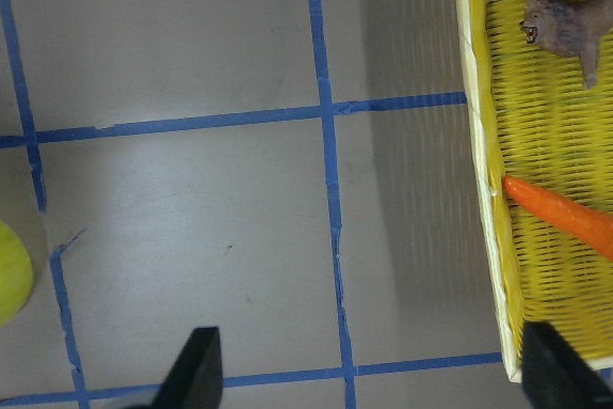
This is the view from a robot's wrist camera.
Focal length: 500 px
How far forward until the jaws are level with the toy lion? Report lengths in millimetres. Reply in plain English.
Roughly 213 mm.
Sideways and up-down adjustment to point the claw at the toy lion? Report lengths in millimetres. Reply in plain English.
Move the gripper 155 mm to the right and 130 mm up.
